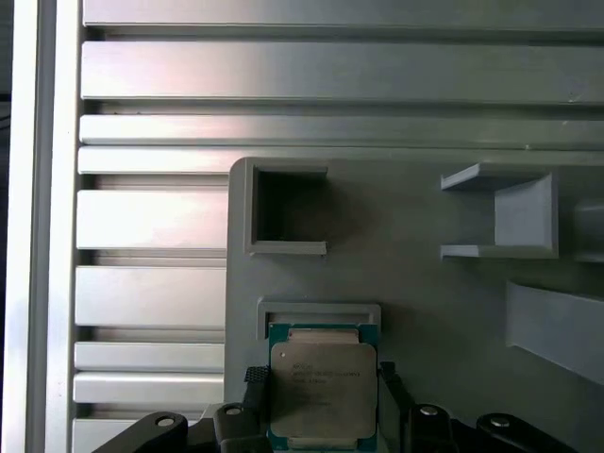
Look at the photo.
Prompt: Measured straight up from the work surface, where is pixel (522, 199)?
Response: Its height is 0.030 m.

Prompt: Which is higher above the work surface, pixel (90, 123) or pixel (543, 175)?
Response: Pixel (543, 175) is higher.

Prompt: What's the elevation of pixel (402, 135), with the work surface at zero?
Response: Its height is 0.000 m.

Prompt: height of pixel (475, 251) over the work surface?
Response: It's 0.044 m up.

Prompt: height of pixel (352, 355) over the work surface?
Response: Its height is 0.045 m.

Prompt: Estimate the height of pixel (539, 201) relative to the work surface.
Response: Its height is 0.040 m.

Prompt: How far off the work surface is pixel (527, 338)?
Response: Its height is 0.020 m.

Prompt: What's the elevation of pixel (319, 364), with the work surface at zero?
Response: Its height is 0.046 m.

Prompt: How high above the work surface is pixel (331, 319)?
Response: It's 0.030 m up.

